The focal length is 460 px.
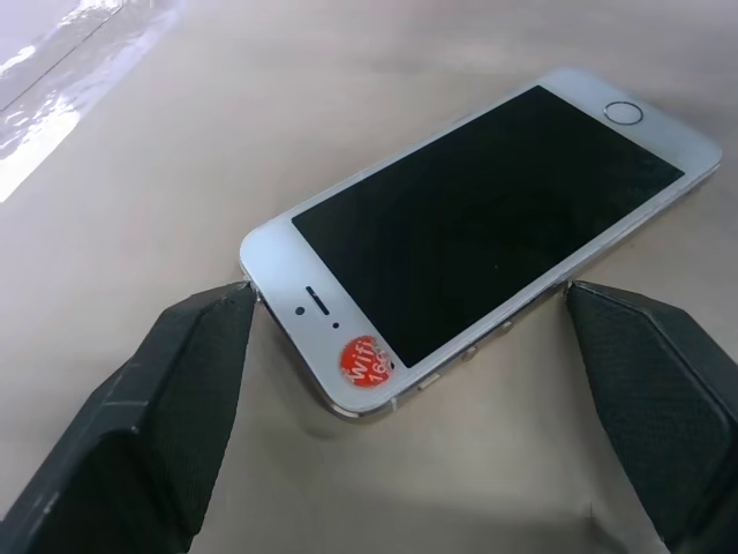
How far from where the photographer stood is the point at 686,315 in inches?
2.89

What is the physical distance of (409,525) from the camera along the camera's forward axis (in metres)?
0.084

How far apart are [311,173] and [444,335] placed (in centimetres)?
6.5

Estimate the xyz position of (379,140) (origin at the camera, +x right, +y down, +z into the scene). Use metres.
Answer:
(0.003, -0.042, 0.138)

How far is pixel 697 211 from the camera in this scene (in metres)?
0.116

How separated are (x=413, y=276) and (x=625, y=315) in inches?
1.73

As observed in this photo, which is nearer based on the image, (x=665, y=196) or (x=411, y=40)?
(x=665, y=196)

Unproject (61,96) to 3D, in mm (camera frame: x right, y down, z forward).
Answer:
(-115, -68, 169)

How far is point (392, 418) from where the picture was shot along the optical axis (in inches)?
3.76

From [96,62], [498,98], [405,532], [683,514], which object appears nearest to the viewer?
[683,514]

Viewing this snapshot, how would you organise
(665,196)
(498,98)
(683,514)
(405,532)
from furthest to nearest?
(498,98), (665,196), (405,532), (683,514)

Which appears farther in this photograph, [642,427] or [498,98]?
[498,98]

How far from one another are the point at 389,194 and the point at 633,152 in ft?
0.217

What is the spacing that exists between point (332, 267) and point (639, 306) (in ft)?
0.209

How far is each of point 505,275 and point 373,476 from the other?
51 mm

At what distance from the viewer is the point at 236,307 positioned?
0.292ft

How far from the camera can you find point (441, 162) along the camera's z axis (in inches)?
4.86

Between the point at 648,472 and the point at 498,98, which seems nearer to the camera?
the point at 648,472

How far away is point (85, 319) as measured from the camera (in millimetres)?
110

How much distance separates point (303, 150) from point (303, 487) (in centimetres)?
9.4

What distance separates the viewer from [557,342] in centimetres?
10.1

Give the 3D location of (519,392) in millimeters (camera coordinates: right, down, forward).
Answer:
(32, 24, 96)

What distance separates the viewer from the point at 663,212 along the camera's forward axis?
11.4cm
